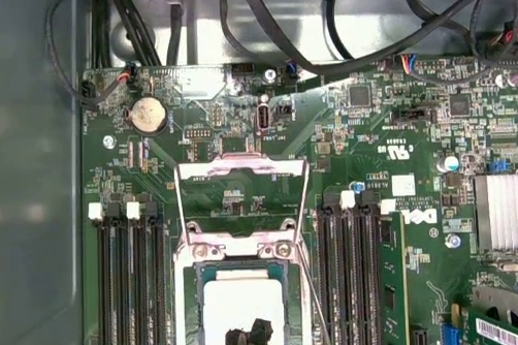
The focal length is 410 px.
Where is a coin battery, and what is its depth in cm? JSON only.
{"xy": [147, 114], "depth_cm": 23.5}
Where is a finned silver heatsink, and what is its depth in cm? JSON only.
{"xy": [513, 210], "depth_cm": 22.7}
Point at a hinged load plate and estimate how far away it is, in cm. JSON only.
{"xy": [239, 166], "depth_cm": 23.4}
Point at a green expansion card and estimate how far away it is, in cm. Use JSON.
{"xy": [513, 340], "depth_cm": 17.8}
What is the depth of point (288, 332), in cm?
22.8
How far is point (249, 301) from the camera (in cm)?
22.5
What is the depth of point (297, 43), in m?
0.257
